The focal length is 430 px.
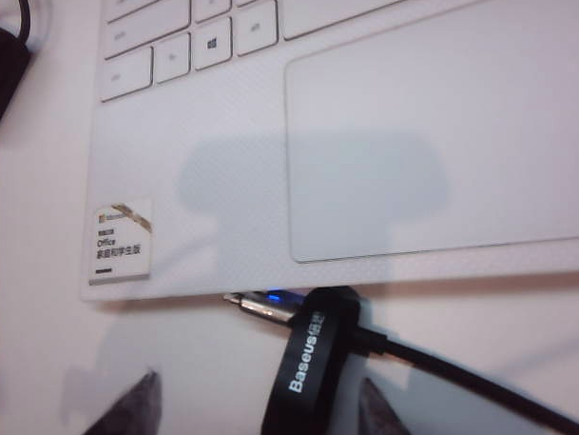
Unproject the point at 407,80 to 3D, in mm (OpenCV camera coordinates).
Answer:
(34, -40, 125)

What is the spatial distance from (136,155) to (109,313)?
63 millimetres

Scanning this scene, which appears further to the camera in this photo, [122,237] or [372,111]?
[122,237]

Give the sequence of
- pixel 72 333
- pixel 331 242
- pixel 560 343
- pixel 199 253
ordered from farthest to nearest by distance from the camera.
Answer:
pixel 72 333 → pixel 199 253 → pixel 331 242 → pixel 560 343

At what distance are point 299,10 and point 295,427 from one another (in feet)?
0.42

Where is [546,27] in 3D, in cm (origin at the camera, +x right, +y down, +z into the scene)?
(6.6, -4.9, 11.0)

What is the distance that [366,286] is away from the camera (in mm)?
126

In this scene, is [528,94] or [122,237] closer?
[528,94]

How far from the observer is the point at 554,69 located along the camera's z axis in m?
0.11

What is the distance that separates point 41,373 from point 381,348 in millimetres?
148

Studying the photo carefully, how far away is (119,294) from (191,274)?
0.109 feet

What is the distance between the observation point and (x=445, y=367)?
111 mm

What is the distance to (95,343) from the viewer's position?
173 millimetres

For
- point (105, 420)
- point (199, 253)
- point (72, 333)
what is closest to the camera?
point (105, 420)

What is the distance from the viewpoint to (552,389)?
0.10 meters

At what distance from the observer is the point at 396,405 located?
0.12 meters

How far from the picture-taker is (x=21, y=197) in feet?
0.70

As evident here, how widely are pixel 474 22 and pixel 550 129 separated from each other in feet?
0.12

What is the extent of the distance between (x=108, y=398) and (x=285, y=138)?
0.383 ft

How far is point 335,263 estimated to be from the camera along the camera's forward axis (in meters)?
0.12

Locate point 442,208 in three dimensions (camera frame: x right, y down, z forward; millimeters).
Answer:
(41, -2, 114)

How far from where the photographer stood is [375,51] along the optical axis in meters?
0.13

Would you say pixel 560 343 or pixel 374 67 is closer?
pixel 560 343
